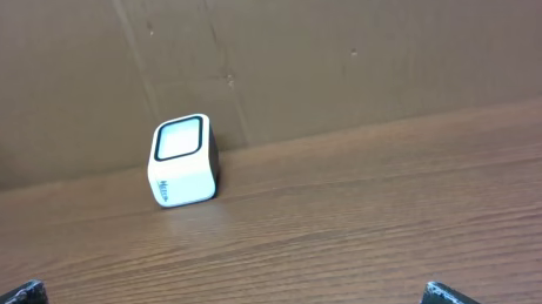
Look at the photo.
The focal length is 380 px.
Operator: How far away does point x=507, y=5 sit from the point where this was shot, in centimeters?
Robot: 54.5 centimeters
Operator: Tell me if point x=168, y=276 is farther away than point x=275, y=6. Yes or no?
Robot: no
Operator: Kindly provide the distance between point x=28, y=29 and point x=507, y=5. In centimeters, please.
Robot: 73.6 centimeters
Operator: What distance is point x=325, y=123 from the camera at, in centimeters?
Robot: 64.2 centimeters
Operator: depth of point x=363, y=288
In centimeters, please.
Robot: 33.0 centimeters
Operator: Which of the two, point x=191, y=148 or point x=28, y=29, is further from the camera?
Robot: point x=28, y=29
